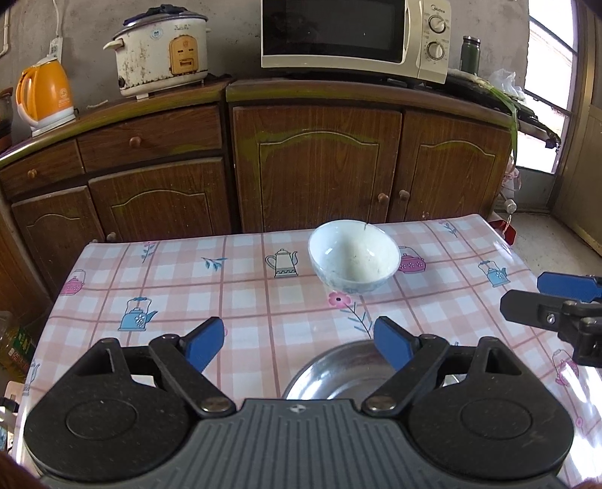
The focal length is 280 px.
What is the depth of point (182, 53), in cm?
45.4
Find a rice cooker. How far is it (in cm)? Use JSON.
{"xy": [160, 48], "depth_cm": 42.0}
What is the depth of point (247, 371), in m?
0.265
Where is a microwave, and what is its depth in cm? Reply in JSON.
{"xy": [394, 38], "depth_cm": 41.3}
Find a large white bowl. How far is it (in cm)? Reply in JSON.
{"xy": [354, 257], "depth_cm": 37.7}
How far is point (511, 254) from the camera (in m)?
0.399
